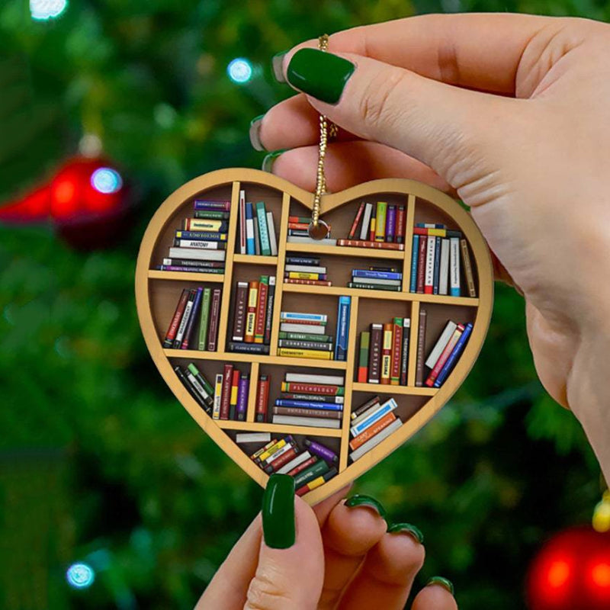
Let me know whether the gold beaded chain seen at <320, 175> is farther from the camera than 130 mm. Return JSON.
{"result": true}
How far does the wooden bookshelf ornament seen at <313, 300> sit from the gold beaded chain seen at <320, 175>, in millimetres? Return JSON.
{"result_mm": 33}
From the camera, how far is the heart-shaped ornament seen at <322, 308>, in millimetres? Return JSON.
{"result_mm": 287}
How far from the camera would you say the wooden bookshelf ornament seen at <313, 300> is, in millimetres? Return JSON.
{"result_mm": 287}
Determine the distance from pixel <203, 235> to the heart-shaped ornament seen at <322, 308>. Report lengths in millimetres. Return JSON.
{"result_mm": 36}
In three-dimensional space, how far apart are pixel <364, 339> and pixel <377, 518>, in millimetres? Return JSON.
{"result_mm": 47}
